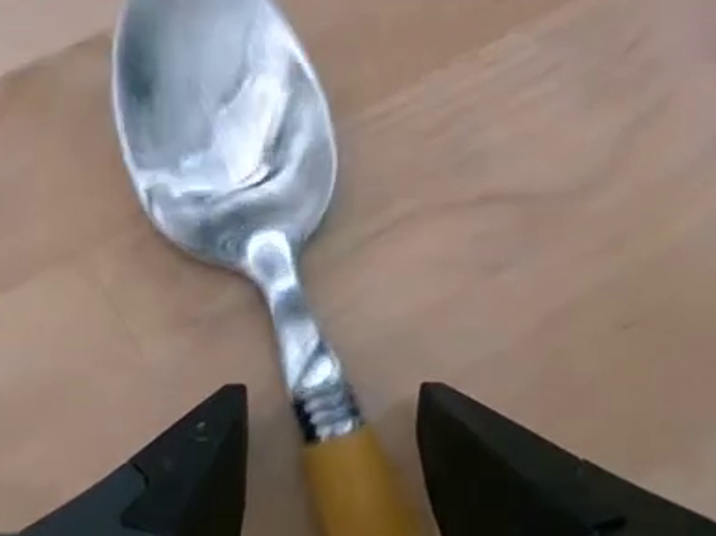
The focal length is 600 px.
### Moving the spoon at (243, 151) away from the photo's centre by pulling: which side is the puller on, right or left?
Left

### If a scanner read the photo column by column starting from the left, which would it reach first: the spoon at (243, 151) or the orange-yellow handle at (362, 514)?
The spoon

